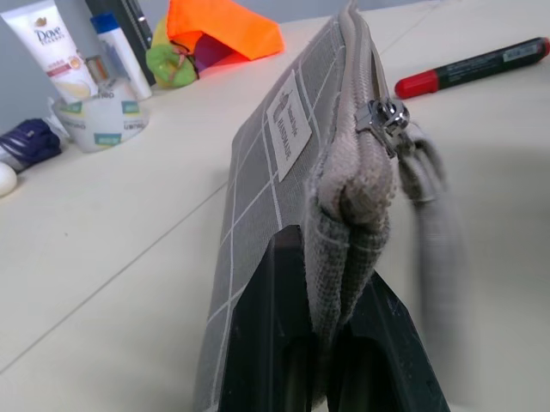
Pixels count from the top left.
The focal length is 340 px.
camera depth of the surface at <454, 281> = 14.1 centimeters
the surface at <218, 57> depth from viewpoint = 60.6 centimeters
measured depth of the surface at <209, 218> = 24.3 centimeters
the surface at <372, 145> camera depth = 6.7 centimeters
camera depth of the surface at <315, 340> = 6.0 centimeters
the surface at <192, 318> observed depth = 17.1 centimeters
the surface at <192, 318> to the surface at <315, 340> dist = 12.5 centimeters
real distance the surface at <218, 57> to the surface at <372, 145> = 60.9 centimeters
